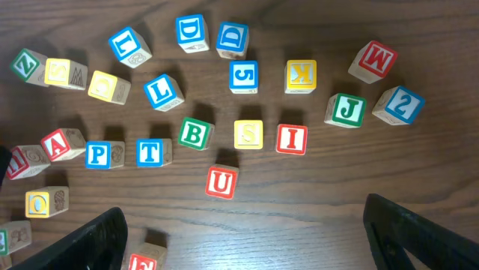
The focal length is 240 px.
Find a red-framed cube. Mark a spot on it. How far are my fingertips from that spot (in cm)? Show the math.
Where the fingertips would meet: at (236, 223), depth ≈ 9.5 cm
Red-framed cube: at (292, 139), depth ≈ 25.2 cm
Ahead = object depth - fingertip depth = 25.2 - 9.5 = 15.7 cm
Right of the fingertips ≈ 5.7 cm
Down from the fingertips ≈ -2.8 cm
Total distance = sqrt(ahead^2 + right^2 + down^2) = sqrt(15.7^2 + 5.7^2 + (-2.8)^2) = 16.9 cm
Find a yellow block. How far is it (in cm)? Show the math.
Location: (248, 127)
Opposite edges: (234, 134), (263, 134)
Apparent size = 263 - 234 = 29 px
Actual size ≈ 3.0 cm
Distance = focal length * actual size / apparent size = 240 * 3.0 / 29 = 24.8 cm
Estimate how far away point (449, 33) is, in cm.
26.8
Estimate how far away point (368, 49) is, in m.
0.246
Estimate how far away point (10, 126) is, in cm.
31.8
